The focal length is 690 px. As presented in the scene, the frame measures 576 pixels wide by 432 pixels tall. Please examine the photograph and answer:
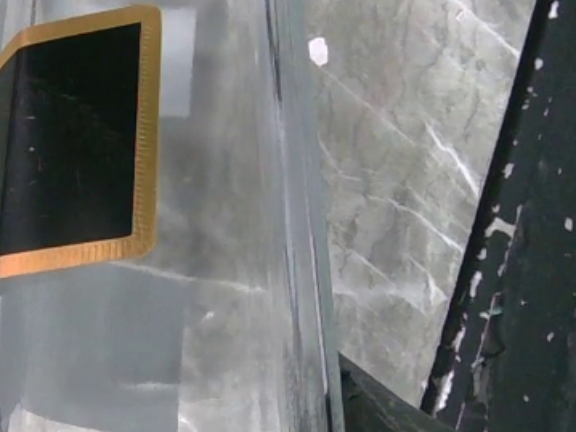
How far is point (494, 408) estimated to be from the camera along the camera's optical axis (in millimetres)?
257

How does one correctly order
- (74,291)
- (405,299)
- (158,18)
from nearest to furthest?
1. (74,291)
2. (158,18)
3. (405,299)

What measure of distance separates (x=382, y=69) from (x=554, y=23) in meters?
0.067

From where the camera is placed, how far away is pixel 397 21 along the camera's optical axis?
0.867 feet

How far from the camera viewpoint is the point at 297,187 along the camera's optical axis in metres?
0.127

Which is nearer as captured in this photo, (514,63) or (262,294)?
(262,294)

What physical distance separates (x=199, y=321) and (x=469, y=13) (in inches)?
7.82

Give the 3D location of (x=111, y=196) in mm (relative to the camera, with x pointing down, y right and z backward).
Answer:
(-3, -30, -114)

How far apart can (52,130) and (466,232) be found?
0.179 meters

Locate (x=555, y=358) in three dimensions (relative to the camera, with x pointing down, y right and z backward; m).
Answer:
(0.053, 0.096, -0.263)

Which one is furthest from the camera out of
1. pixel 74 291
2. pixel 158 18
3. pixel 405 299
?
pixel 405 299

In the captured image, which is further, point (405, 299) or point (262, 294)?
point (405, 299)

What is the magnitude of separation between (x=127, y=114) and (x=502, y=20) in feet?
0.628

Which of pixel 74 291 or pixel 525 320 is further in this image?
pixel 525 320

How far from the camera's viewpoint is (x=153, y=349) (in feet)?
0.352

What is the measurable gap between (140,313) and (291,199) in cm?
3.4

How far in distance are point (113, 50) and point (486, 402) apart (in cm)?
19.3

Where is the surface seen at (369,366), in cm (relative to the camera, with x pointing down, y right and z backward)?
(5.4, 2.8, -25.1)

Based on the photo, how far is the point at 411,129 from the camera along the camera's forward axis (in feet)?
0.858

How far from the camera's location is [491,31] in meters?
0.271

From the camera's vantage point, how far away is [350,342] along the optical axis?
0.820 ft

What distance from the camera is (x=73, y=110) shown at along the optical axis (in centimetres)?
12.1

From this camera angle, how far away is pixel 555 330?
0.868 feet
